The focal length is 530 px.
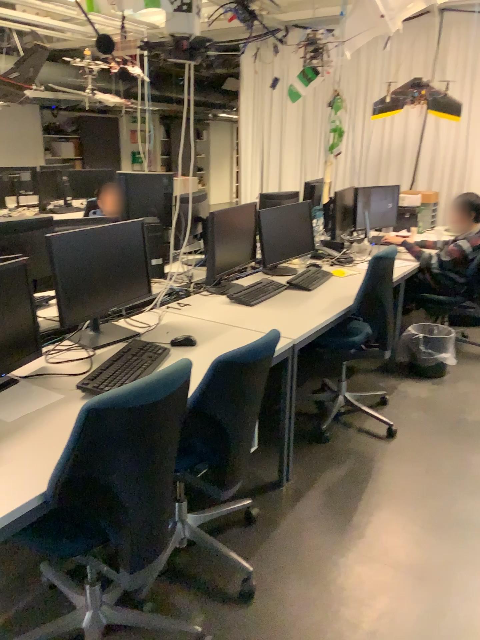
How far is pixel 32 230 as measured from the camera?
2359 millimetres

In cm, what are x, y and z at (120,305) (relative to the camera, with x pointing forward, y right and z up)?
(236, -53, 4)

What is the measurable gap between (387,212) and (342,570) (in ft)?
11.1

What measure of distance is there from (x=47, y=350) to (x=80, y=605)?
922 mm

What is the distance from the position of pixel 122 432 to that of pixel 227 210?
193cm

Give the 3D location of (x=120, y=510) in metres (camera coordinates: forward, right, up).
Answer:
(1.33, -0.30, -0.49)

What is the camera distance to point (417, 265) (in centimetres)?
407

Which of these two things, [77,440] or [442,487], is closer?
[77,440]

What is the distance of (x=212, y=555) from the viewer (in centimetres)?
204

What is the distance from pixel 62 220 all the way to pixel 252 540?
1.70 m

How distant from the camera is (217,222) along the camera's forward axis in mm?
2895

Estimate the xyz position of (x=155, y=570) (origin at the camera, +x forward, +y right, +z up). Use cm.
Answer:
(152, -24, -74)

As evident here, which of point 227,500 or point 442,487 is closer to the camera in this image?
point 227,500

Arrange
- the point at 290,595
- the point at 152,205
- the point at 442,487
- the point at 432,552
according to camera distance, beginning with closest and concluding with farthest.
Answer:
the point at 290,595 → the point at 432,552 → the point at 442,487 → the point at 152,205

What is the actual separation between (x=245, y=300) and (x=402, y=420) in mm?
1202

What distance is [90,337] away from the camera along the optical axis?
86.7 inches

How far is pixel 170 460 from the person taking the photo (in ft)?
4.62

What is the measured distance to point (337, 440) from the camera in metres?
2.90

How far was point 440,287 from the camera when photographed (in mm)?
4008

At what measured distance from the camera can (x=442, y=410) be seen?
10.7 ft

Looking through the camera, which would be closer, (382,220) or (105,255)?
(105,255)

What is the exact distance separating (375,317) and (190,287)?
1.06 m

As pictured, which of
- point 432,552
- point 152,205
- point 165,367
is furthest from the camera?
point 152,205
